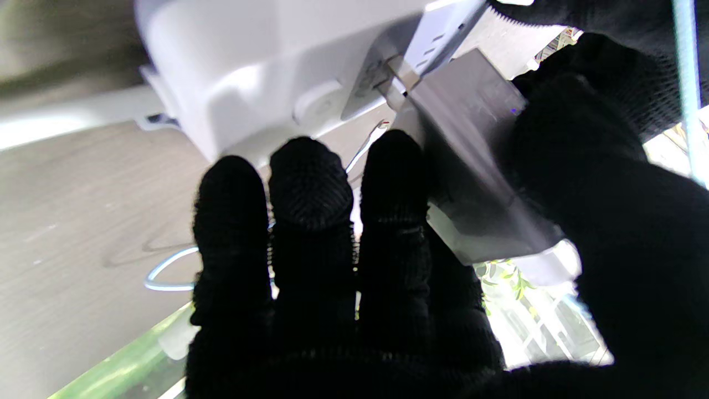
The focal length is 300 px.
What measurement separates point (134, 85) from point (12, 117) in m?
0.023

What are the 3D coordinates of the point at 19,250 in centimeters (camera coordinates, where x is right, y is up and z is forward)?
(-11.3, -1.8, 9.8)

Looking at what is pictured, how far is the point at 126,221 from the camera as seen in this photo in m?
0.128

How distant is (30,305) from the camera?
0.132 m

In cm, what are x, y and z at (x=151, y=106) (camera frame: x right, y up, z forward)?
(-5.6, 2.4, 7.9)

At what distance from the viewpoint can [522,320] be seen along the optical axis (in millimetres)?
661

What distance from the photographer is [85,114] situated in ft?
0.229

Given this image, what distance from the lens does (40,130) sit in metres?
0.065

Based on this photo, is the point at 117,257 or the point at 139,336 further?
the point at 139,336

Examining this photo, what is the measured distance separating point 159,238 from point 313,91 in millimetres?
135

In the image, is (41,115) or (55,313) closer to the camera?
(41,115)

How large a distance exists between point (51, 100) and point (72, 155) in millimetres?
23

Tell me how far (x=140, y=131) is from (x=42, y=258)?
7.0 centimetres

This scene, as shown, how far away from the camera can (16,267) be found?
10.4cm

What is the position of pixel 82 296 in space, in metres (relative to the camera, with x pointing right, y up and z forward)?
(-0.152, -0.054, 0.162)

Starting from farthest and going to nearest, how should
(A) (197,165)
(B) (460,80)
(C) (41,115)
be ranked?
(A) (197,165)
(B) (460,80)
(C) (41,115)

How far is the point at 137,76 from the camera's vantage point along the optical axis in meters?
0.073

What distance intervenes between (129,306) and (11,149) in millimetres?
223

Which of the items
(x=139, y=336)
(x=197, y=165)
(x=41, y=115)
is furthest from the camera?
(x=139, y=336)

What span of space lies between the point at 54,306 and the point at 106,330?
4.98 inches

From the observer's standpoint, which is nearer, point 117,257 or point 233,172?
point 233,172

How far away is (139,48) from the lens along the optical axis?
2.66 inches

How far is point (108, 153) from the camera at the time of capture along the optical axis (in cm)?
8.9
